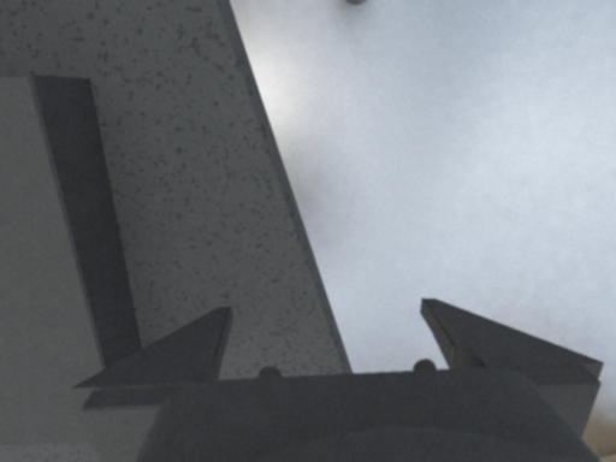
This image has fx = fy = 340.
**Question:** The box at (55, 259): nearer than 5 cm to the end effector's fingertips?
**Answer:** nope

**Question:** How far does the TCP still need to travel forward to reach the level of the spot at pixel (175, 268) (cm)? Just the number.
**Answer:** 2.4

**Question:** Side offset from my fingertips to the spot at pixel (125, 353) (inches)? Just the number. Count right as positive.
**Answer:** -3.2

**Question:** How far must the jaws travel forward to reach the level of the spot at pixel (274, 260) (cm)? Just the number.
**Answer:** 2.4

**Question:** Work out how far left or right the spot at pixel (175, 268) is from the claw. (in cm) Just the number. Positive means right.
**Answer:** -6.1

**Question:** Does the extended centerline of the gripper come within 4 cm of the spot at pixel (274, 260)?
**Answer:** yep

